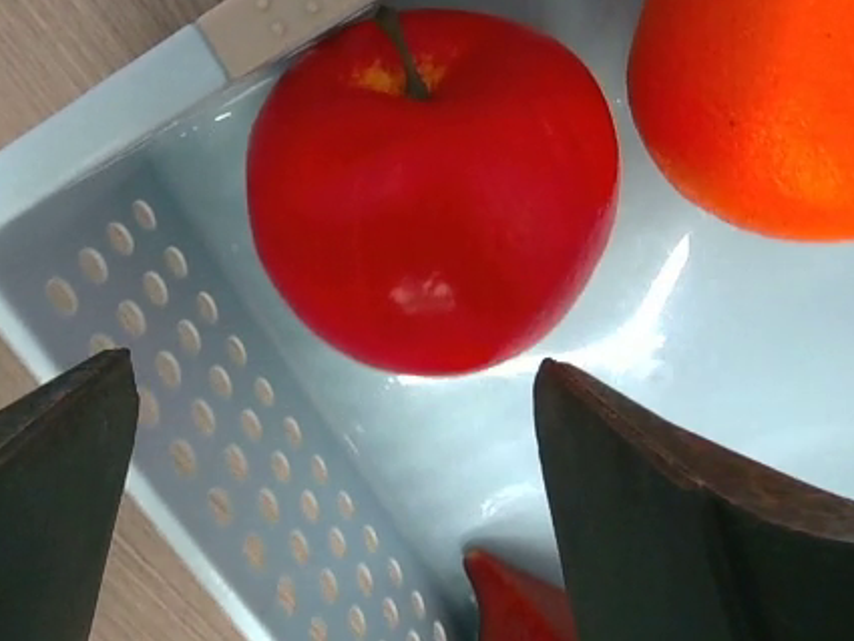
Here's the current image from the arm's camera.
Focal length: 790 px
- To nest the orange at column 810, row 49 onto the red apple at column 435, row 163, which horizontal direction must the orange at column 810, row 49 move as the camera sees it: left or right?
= left
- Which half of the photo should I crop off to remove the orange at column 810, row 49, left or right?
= right
